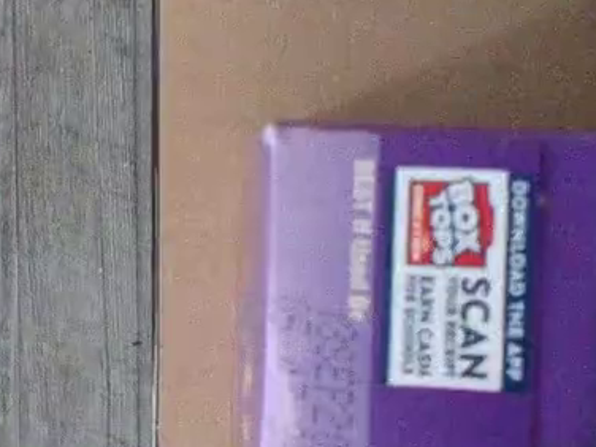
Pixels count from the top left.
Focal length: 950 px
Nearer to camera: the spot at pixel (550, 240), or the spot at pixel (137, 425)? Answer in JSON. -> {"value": "spot at pixel (550, 240)"}
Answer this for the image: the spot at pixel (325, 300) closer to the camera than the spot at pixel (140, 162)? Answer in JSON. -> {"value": true}
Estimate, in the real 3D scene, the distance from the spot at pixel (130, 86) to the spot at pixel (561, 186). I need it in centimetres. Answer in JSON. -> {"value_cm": 28.5}
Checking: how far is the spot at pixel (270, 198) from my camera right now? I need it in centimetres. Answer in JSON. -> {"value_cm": 10.9}
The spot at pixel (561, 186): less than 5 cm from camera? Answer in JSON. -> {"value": false}
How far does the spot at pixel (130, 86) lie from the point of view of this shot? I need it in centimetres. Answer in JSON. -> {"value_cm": 37.2}
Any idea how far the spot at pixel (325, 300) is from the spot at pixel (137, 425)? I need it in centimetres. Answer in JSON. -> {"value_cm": 29.2}
